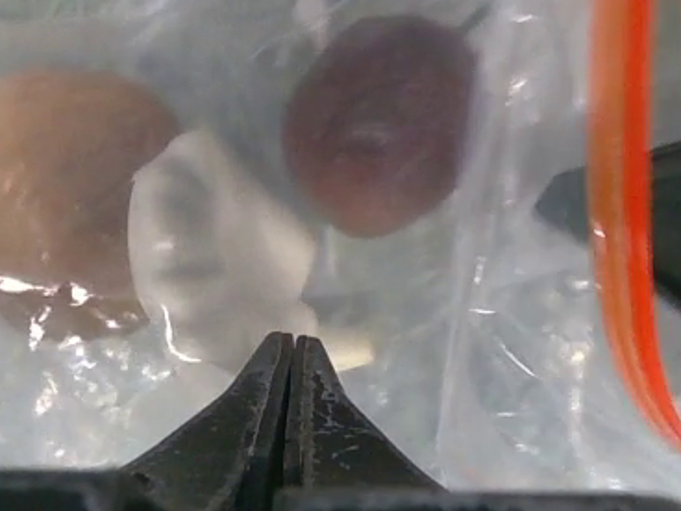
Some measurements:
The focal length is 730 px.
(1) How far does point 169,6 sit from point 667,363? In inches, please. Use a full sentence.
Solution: Between point 667,363 and point 169,6, the distance is 9.5 inches.
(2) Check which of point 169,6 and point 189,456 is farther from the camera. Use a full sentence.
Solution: In this photo, of point 169,6 and point 189,456, the more distant one is point 169,6.
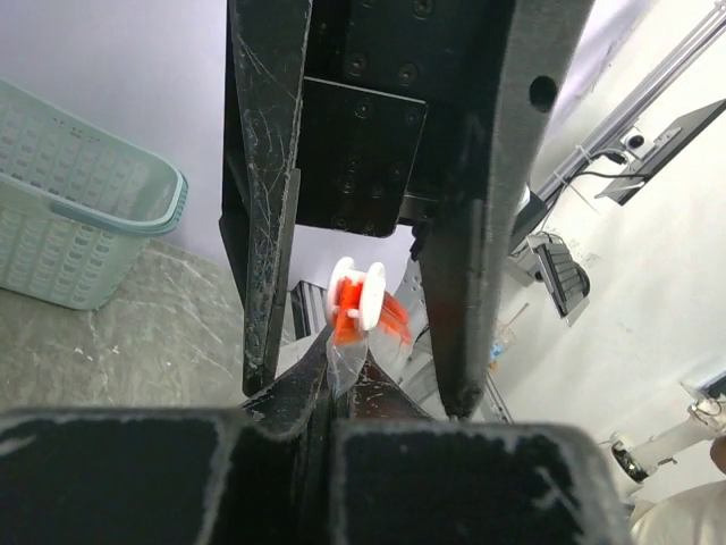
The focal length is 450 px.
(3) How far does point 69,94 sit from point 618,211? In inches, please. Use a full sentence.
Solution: Between point 618,211 and point 69,94, the distance is 51.9 inches.
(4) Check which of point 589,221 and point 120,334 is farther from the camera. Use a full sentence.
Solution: In this photo, of point 589,221 and point 120,334, the more distant one is point 589,221.
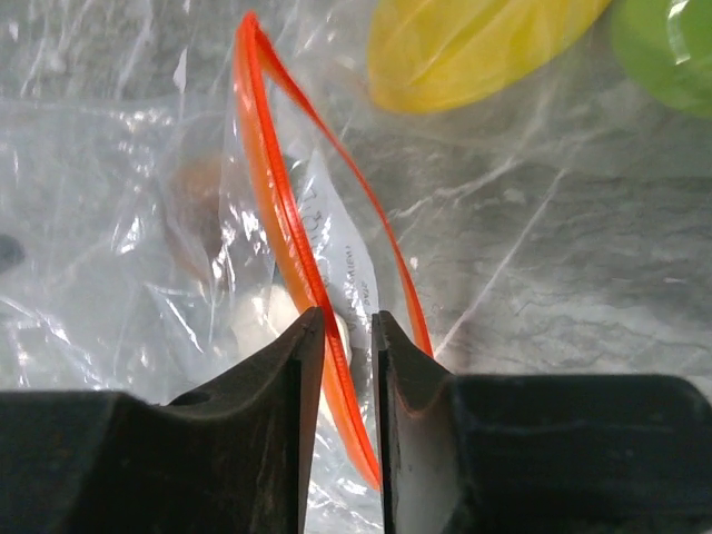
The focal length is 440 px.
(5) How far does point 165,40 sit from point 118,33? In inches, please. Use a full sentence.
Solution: Between point 118,33 and point 165,40, the distance is 1.7 inches.
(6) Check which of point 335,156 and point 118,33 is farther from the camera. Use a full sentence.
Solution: In this photo, of point 335,156 and point 118,33, the more distant one is point 118,33.
